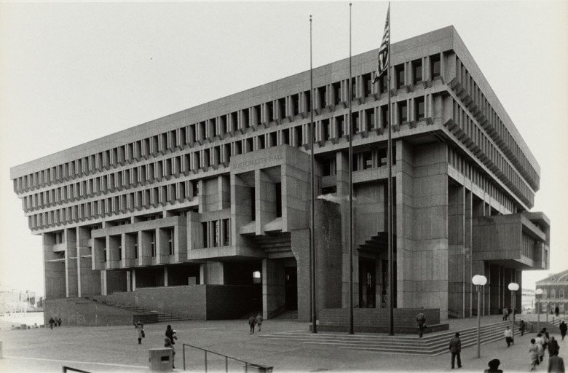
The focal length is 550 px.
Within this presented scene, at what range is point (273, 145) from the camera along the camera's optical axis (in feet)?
186

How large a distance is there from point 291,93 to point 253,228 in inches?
554

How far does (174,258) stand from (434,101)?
34.6 meters

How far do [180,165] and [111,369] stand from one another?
4586cm

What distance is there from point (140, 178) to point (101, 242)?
11.4 m

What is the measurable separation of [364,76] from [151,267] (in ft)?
128

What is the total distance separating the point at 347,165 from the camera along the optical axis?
5212cm

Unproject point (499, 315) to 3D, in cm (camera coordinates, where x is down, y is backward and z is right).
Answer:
(1365, -5766, 2279)

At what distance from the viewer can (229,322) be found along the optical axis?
50.9 metres

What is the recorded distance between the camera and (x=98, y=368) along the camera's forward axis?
73.1ft

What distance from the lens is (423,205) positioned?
48562 mm

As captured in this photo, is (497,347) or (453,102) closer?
(497,347)

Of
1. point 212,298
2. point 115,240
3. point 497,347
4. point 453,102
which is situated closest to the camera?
point 497,347

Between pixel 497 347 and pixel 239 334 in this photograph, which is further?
pixel 239 334

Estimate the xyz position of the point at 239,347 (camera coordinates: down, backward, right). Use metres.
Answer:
(8.66, -29.47, -2.42)

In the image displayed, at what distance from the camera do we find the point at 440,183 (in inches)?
1871

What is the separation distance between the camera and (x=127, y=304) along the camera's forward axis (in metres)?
60.8

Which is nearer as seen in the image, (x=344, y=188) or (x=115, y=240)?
(x=344, y=188)

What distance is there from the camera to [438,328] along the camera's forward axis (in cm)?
3117

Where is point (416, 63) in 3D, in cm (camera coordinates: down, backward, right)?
(-1071, -4738, 1153)

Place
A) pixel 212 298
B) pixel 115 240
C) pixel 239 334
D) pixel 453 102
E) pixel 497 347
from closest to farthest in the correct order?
pixel 497 347
pixel 239 334
pixel 453 102
pixel 212 298
pixel 115 240

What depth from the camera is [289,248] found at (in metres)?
52.7

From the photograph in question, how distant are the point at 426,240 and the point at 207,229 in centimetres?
2258
